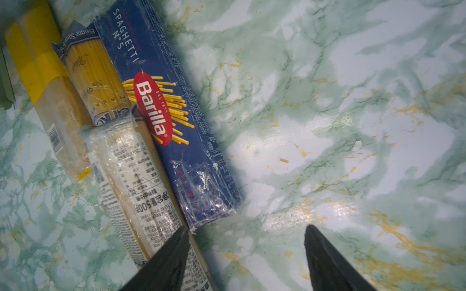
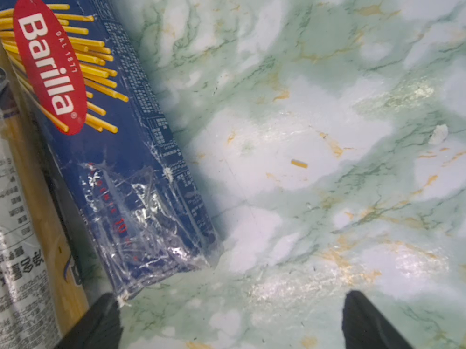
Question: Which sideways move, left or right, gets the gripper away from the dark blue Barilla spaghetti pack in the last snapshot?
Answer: right

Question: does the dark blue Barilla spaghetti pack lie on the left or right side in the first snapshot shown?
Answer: left

